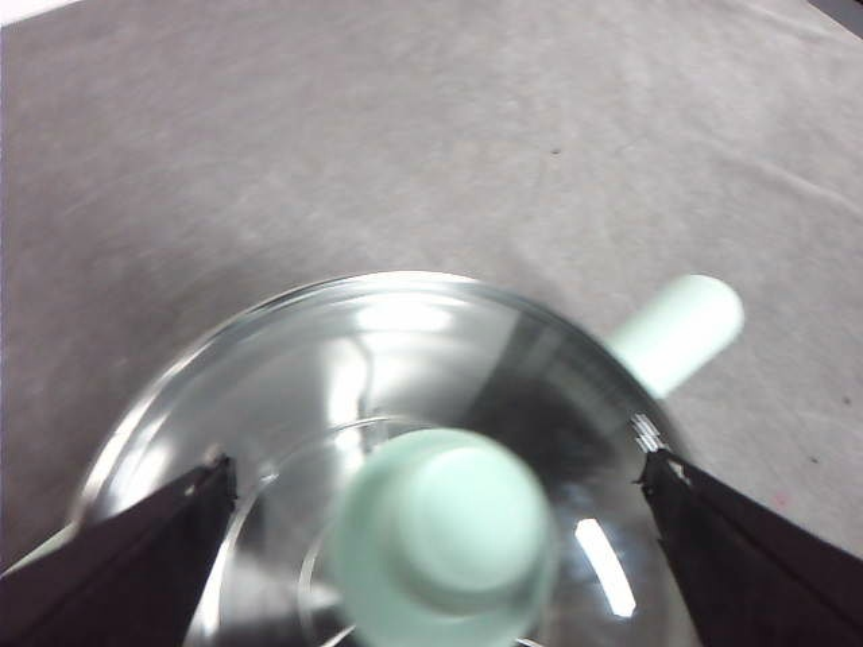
fingertips → the knob at (447, 537) (m) = 0.016
